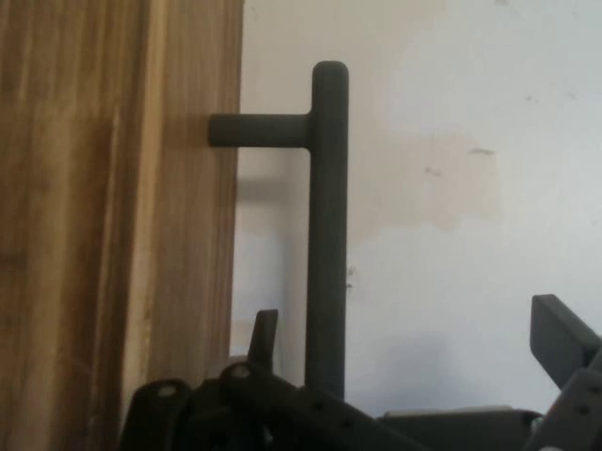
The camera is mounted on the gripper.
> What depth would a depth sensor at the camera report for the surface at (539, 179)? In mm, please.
275 millimeters.
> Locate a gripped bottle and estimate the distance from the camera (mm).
Not in this picture.
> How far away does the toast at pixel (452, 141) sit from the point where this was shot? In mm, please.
Not in this picture.
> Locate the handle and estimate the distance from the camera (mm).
(325, 235), 218 millimeters
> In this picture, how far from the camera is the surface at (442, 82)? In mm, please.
286 millimeters.
